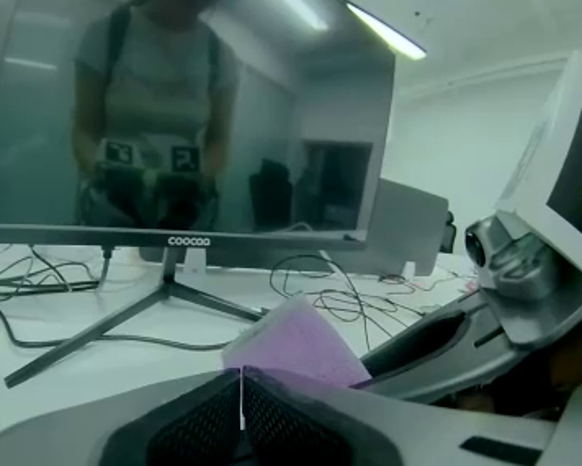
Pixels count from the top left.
From the point at (442, 304), how far is the point at (95, 280), in centimetres? Just the number. 70.0
Could you estimate how much farther the point at (304, 273) is from the camera than the point at (187, 233), in centimetres? Just the number. 33.2
Depth estimate for the point at (80, 249), please. In centimetres, please. Just the number. 40.2
The point at (95, 280) vs the point at (442, 304), which is nearer the lens? point at (95, 280)
Say the depth of the point at (111, 300). In centimetres, please. Just the number. 26.8
What's the range from the camera to the point at (296, 434), in centimetres? Just the number. 6.6
Using depth, how far is the point at (296, 434) from the point at (304, 273), in centimetres? Just the number. 49.5
